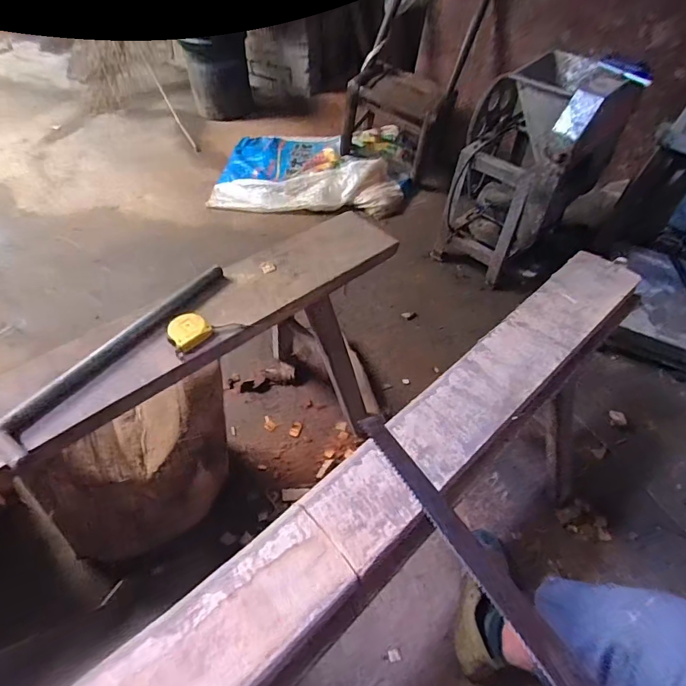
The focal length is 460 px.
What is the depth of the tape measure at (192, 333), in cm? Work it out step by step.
Endpoints: (171, 344), (205, 319)
Physical span ≈ 6.5 cm
Span in pixels = sqrt((205 - 171)^2 + (344 - 319)^2) = 42 px
Depth = focal length * physical span / span in pixels = 460 * 6.5 / 42 = 71.2 cm
